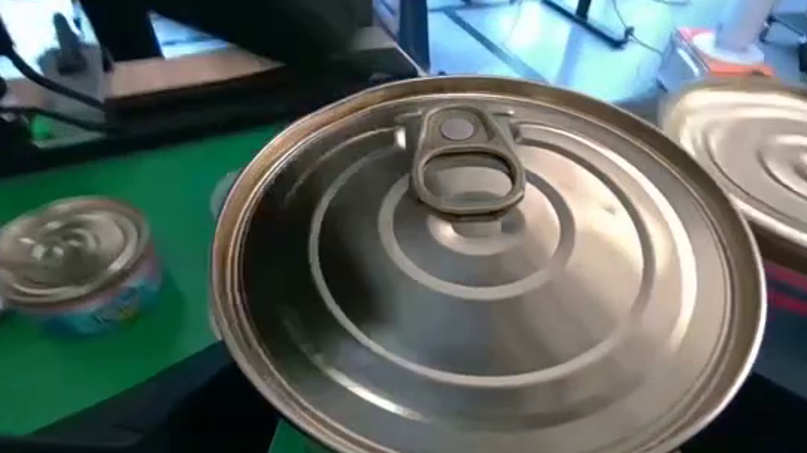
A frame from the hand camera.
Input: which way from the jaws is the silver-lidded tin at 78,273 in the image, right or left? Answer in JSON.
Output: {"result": "left"}
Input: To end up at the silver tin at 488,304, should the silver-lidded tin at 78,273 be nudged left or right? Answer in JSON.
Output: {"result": "right"}
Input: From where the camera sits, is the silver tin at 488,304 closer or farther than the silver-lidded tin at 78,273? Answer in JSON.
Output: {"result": "closer"}
